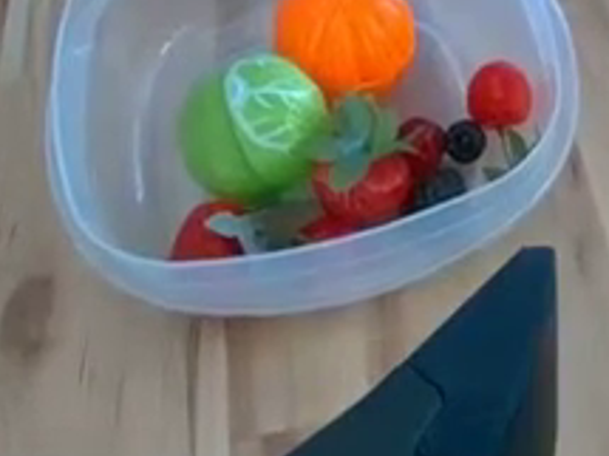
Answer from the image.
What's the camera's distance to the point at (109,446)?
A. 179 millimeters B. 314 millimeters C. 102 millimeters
B

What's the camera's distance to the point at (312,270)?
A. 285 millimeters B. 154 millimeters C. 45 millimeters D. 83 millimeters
A

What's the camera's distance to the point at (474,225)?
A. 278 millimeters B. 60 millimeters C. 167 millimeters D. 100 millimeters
A

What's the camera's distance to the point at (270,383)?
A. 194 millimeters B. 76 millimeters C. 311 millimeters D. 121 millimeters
C

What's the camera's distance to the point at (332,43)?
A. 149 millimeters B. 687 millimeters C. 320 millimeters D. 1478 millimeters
C

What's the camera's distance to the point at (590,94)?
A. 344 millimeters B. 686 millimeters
A

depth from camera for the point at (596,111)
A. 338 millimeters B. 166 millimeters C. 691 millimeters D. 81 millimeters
A

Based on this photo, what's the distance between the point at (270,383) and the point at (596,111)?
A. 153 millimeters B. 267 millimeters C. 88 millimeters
A

